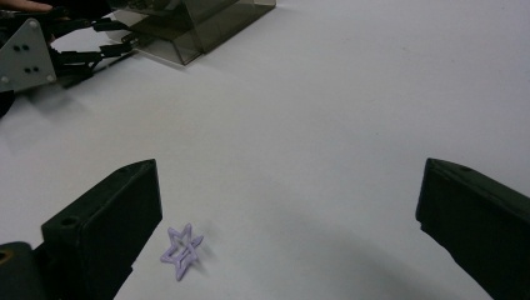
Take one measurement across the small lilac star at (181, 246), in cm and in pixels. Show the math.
Real span: about 2.6 cm
Opposite edges: (176, 269), (188, 223)
Apparent span = sqrt((188 - 176)^2 + (269 - 223)^2) = 48 px
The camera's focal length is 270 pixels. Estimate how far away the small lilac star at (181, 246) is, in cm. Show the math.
Depth = focal length * real span / apparent span = 270 * 2.6 / 48 = 14.6 cm
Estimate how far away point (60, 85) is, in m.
0.37
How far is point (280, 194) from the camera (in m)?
0.17
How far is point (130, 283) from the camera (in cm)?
14.8
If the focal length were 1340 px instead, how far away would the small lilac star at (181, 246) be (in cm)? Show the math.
Depth = focal length * real span / apparent span = 1340 * 2.6 / 48 = 72.6 cm
